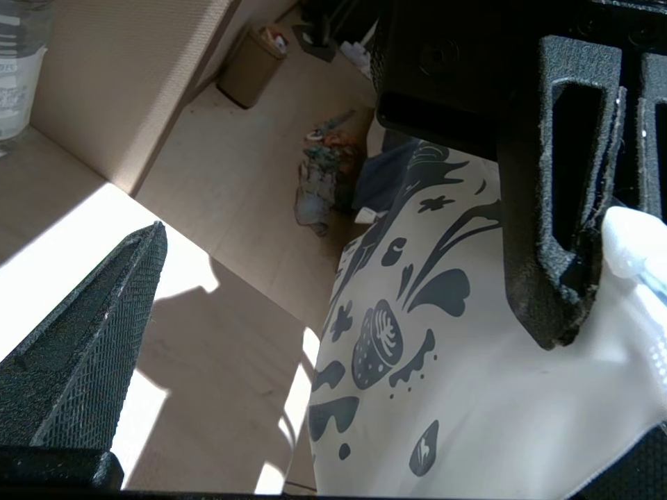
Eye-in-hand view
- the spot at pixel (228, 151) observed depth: 63.3 inches
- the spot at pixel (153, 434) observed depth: 8.8 inches
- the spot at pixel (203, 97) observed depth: 66.2 inches
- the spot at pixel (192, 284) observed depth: 11.5 inches
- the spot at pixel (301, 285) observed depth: 57.7 inches
